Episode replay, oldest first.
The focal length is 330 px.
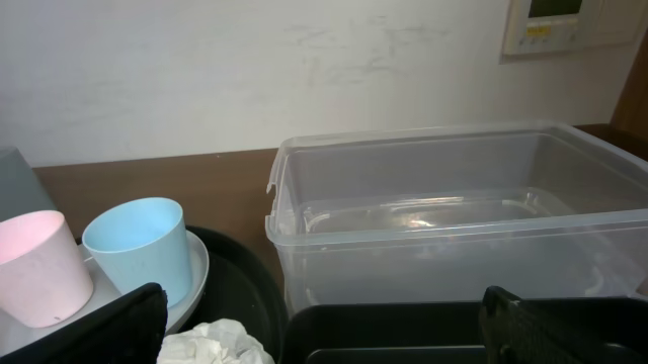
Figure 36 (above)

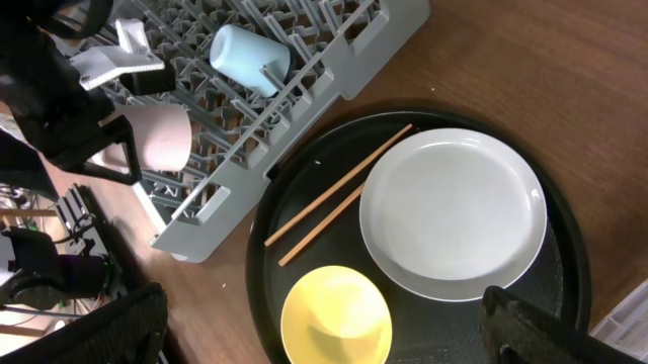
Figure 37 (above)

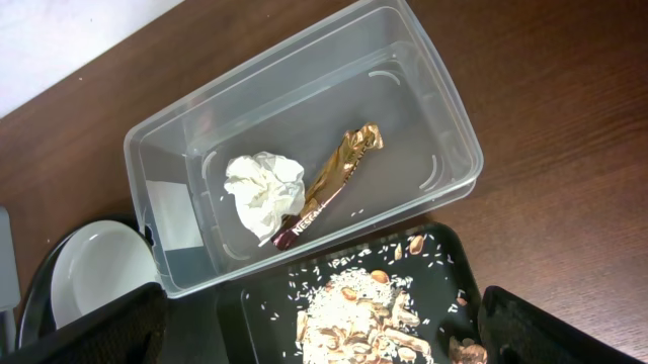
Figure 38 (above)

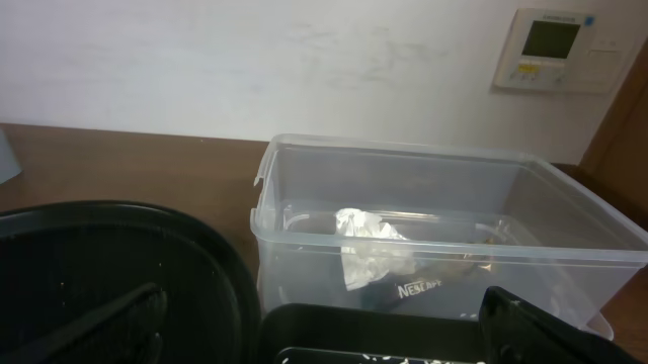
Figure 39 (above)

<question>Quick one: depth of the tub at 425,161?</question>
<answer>That's 396 millimetres.</answer>
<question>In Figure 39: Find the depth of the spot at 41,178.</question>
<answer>446 millimetres.</answer>
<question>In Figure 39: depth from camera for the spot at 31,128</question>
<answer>583 millimetres from the camera.</answer>
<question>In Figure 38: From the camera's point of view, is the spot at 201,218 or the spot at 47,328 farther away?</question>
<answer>The spot at 47,328, by depth.</answer>
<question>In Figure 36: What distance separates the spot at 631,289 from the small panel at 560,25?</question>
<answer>They're about 448 millimetres apart.</answer>
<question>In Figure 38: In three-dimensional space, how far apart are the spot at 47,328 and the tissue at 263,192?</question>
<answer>~422 millimetres</answer>
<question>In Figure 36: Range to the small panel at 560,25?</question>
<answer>Looks like 531 millimetres.</answer>
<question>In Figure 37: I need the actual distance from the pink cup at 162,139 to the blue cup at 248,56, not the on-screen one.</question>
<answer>Straight line: 158 millimetres.</answer>
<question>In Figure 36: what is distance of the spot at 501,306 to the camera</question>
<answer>Depth: 84 millimetres.</answer>
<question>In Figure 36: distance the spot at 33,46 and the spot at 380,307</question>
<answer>That's roughly 666 millimetres.</answer>
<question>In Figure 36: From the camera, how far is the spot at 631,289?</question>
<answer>276 millimetres, roughly.</answer>
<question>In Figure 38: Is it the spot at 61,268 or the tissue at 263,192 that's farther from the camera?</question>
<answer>The spot at 61,268 is further away.</answer>
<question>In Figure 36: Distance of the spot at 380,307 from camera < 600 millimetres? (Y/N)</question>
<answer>Y.</answer>
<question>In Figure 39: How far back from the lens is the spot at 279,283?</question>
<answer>Looks like 251 millimetres.</answer>
